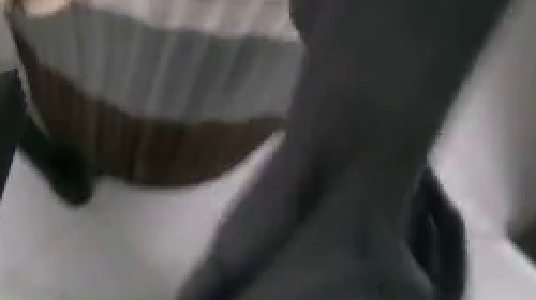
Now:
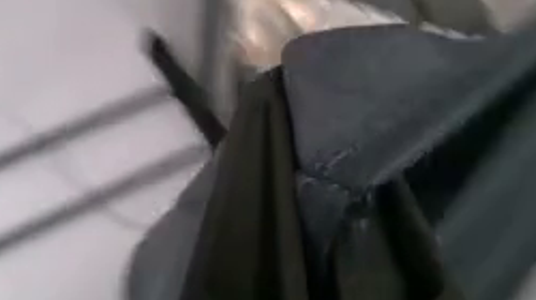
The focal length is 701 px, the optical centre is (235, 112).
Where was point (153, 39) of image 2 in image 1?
out of view
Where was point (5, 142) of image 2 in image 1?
out of view
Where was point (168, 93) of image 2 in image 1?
out of view
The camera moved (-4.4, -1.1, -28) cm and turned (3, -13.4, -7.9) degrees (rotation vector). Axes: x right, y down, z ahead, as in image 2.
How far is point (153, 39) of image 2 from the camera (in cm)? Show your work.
In image 1: out of view, so can't triangulate
Depth by eye ~ 132.4 cm
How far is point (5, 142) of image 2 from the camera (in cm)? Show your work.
In image 1: out of view, so can't triangulate
Depth by eye ~ 120.3 cm
